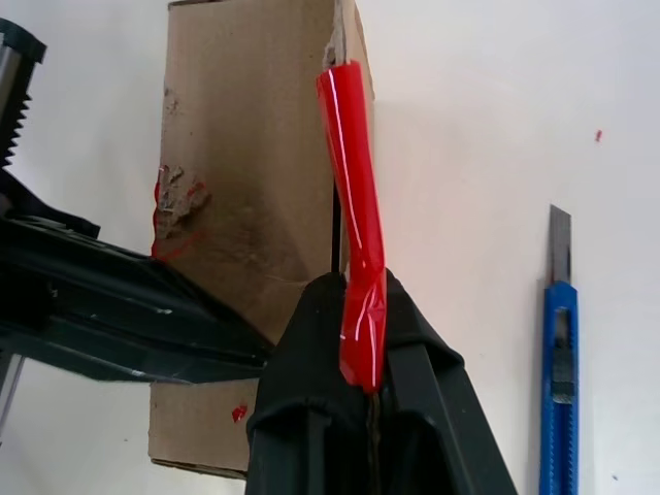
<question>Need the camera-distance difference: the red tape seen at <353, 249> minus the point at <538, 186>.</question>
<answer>Approximately -14.1 cm.</answer>
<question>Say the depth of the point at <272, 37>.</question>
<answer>12.4 cm from the camera.</answer>
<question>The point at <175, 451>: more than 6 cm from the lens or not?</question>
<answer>Yes.</answer>
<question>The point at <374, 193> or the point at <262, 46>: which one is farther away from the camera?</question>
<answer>The point at <262, 46>, I'd say.</answer>
